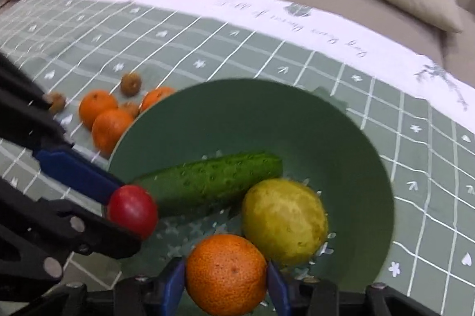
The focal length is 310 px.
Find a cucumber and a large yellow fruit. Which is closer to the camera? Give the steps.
Cucumber: at (219, 182), depth ≈ 22.7 cm
Large yellow fruit: at (285, 219), depth ≈ 20.5 cm
Compare the depths: 20.5 < 22.7
Answer: large yellow fruit
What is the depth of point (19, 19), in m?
0.471
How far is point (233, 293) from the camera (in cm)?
13.9
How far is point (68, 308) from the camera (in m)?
0.074
